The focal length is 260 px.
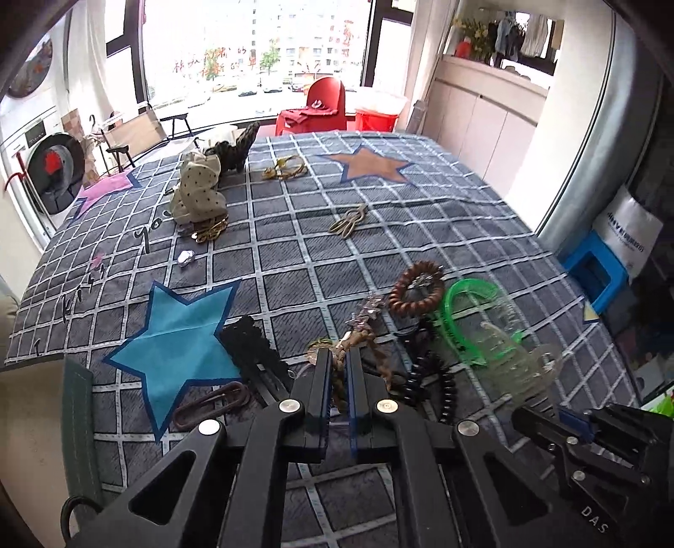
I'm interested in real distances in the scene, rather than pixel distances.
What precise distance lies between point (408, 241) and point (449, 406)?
161 millimetres

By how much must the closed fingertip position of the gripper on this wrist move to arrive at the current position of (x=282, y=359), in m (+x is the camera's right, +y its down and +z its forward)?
(-0.037, 0.012, 0.035)

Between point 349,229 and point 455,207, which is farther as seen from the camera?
point 455,207

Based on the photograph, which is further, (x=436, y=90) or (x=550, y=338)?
(x=436, y=90)

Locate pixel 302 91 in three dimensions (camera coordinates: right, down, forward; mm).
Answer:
(-287, -1517, 1576)

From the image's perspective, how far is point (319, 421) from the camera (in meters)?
0.075

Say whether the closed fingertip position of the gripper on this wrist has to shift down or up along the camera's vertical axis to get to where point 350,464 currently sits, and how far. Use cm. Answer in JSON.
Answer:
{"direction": "down", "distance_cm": 6.7}

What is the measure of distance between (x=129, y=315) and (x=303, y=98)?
6.854ft

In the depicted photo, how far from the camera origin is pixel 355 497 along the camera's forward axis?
0.370ft

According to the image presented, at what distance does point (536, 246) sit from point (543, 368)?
9.22 inches

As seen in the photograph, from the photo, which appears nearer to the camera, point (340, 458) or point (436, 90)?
point (340, 458)

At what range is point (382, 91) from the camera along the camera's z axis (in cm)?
144.5

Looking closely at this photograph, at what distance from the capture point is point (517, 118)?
946 millimetres

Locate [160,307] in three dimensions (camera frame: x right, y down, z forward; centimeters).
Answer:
(-14.8, 1.6, 17.8)

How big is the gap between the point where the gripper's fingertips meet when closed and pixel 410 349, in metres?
0.062

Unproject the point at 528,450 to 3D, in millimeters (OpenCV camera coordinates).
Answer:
(139, 120, 126)

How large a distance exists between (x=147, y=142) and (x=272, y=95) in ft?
3.275

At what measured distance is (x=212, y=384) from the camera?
0.148 m

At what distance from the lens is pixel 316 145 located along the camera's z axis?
1.296 feet

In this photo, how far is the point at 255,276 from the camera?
205 mm

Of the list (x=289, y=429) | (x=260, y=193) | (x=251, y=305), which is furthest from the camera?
(x=260, y=193)

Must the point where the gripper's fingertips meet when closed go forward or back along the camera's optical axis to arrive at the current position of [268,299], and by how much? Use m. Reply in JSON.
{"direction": "forward", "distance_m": 0.062}

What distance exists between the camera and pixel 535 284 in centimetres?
23.1

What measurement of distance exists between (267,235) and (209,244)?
5.8cm

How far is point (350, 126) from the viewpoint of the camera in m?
1.645

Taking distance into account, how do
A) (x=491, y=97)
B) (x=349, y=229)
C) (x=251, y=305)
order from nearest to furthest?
(x=251, y=305), (x=349, y=229), (x=491, y=97)

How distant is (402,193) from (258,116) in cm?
193.9
